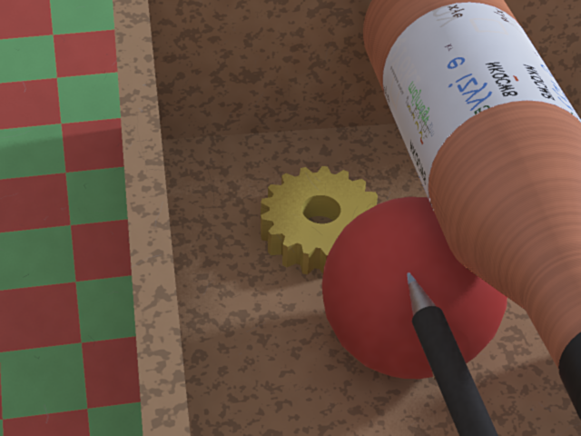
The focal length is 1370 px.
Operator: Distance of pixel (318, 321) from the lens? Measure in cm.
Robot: 55.7
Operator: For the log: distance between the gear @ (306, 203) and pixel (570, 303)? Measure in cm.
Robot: 20.1
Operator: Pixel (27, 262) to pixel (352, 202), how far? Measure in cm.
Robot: 14.0
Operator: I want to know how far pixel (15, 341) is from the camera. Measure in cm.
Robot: 54.9
